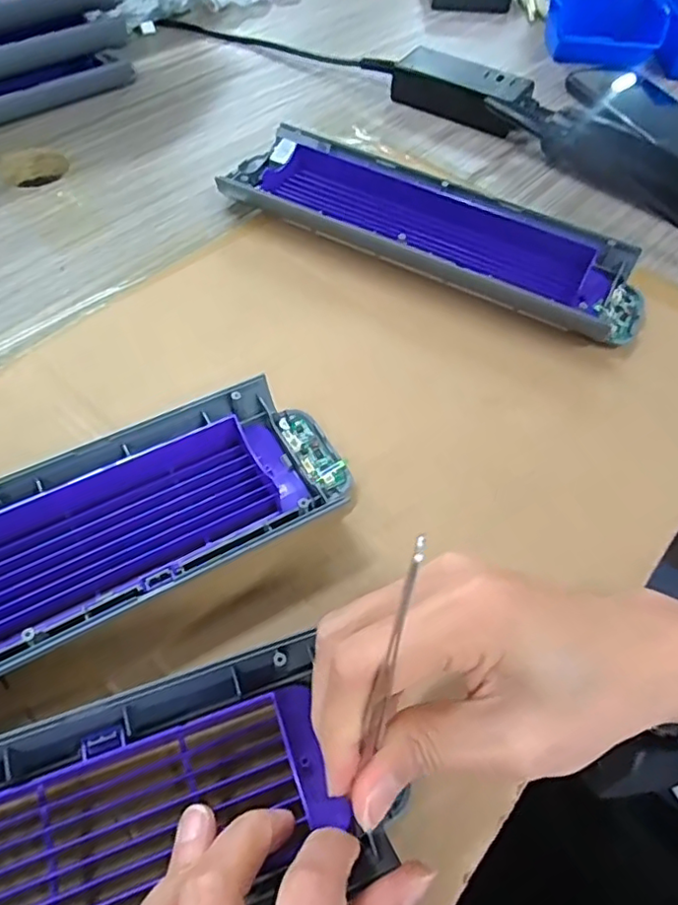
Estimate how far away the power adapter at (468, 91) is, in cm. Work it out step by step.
Edges: (400, 60), (528, 100)
Real span ≈ 12.1 cm
Span in pixels = √((528 − 400)² + (100 − 60)²) = 134 px
Focal length ≈ 590 px
Depth = focal length × real span ÷ span in pixels = 590 × 12.1 ÷ 134 = 53.3 cm
